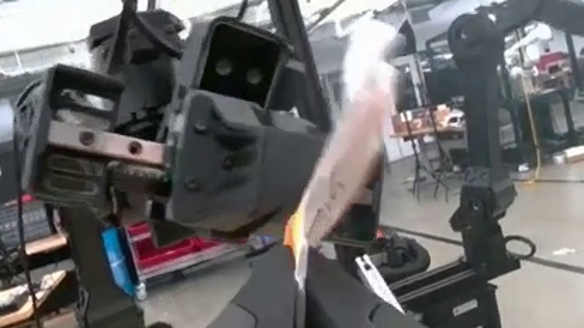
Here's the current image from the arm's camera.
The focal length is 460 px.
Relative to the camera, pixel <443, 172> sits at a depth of 4.61 m.
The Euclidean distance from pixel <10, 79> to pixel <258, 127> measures 4.69 m.
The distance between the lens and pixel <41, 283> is 1.92 m.
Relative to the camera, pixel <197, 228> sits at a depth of 0.20 m.
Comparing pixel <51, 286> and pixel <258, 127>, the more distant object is pixel <51, 286>.
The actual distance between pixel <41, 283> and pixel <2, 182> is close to 2.64 m.
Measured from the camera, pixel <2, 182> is 4.01 m away.
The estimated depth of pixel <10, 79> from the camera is 4.03 m.
